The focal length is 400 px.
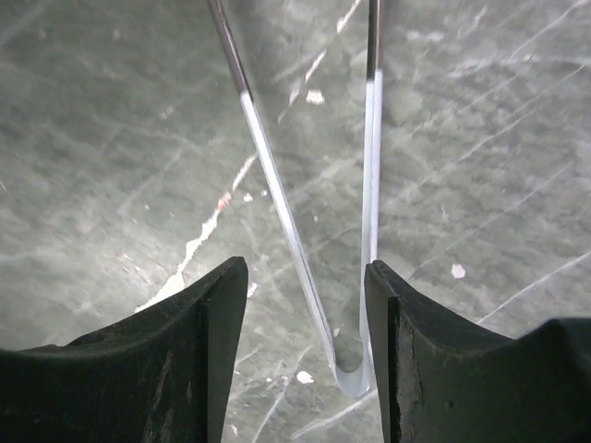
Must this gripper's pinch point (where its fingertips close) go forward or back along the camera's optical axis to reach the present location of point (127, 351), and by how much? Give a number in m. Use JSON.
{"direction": "back", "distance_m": 0.083}

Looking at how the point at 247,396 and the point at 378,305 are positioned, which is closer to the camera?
the point at 378,305

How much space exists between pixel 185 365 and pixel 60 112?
0.179 m

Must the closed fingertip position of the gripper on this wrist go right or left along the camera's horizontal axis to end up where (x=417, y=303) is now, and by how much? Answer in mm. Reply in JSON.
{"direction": "right", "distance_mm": 26}

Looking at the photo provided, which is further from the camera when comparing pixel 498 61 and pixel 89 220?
pixel 89 220

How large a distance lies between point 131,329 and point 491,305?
0.567ft

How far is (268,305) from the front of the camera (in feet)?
0.675

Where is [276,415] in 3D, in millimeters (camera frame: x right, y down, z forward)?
(-10, 101, 208)

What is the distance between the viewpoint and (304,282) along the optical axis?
0.203 meters

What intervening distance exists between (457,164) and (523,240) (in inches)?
1.97

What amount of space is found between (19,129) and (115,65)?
0.061 meters

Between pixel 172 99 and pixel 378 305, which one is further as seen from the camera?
pixel 172 99

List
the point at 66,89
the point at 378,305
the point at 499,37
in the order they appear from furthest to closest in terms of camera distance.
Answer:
the point at 66,89, the point at 499,37, the point at 378,305

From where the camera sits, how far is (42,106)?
212 mm

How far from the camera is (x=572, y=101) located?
0.186 metres

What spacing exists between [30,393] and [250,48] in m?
0.186

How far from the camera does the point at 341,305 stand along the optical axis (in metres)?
0.202

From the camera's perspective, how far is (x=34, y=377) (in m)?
0.047

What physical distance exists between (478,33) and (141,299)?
0.216m

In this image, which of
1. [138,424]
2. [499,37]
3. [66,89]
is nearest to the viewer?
[138,424]

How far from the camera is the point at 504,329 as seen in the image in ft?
0.639

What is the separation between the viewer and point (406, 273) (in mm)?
198

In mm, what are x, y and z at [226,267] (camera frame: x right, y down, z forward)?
(-23, 15, 135)

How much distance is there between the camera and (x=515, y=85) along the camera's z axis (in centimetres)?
18.8

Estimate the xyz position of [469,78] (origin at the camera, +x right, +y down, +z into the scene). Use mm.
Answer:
(86, -70, 190)

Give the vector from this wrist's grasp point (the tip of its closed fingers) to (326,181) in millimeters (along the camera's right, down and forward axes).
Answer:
(12, -38, 51)

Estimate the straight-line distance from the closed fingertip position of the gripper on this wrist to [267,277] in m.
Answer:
0.060
